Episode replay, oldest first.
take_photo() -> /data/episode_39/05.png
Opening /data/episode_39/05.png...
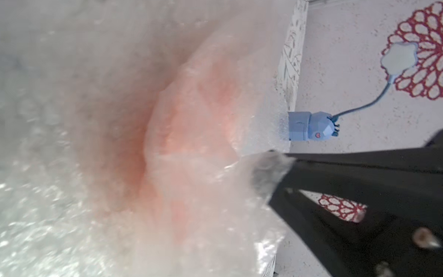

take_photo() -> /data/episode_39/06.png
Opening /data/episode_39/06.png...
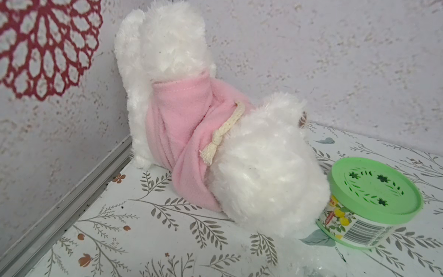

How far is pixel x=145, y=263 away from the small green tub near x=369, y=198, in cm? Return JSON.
{"estimate_cm": 19.3}

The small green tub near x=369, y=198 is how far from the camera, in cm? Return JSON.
{"estimate_cm": 22.8}

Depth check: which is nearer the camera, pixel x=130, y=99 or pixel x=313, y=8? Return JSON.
{"estimate": "pixel x=130, y=99"}

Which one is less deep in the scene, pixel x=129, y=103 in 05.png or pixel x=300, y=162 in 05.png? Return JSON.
{"estimate": "pixel x=300, y=162 in 05.png"}

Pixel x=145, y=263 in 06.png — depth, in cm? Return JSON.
{"estimate_cm": 19.9}

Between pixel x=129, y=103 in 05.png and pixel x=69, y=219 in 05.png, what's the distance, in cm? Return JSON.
{"estimate_cm": 8.1}

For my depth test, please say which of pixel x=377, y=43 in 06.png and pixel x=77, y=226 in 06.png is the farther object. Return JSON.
{"estimate": "pixel x=377, y=43 in 06.png"}

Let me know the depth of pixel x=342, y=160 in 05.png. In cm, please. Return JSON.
{"estimate_cm": 11.8}

